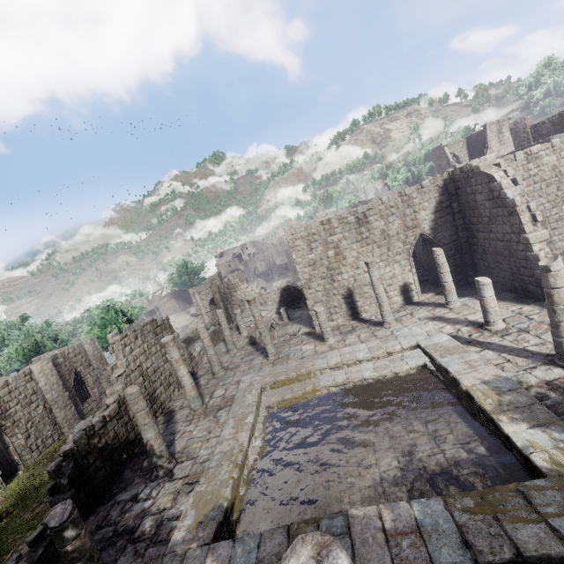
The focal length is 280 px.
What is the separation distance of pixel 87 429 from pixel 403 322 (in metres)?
15.3

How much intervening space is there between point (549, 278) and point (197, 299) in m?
37.1

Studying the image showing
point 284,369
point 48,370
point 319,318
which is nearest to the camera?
point 284,369

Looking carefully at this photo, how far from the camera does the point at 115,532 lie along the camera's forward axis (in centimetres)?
844

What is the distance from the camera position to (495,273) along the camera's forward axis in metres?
15.2

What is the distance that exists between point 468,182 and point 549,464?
13823mm

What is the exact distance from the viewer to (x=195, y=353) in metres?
20.3

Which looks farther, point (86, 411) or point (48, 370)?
point (86, 411)

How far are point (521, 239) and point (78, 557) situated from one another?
18.6 m

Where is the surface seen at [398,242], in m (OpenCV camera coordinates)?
(7.34, -2.46, 17.72)

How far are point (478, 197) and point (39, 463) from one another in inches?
1226

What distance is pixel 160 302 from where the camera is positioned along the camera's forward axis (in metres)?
79.1

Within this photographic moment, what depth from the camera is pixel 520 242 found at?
1275 centimetres

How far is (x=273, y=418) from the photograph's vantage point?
11.7 m

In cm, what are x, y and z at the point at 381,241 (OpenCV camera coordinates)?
(626, -259, 1780)

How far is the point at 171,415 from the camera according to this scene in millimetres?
14289

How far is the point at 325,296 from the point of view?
18.3 metres

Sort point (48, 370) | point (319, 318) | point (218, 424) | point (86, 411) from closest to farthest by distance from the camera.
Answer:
point (218, 424)
point (319, 318)
point (48, 370)
point (86, 411)

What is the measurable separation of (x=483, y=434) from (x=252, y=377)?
983 cm

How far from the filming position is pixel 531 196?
1656 cm

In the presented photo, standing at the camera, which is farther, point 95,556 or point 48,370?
point 48,370

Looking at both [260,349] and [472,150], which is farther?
[472,150]

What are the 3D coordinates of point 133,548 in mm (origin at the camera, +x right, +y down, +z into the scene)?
(-4054, 7278, 7699)
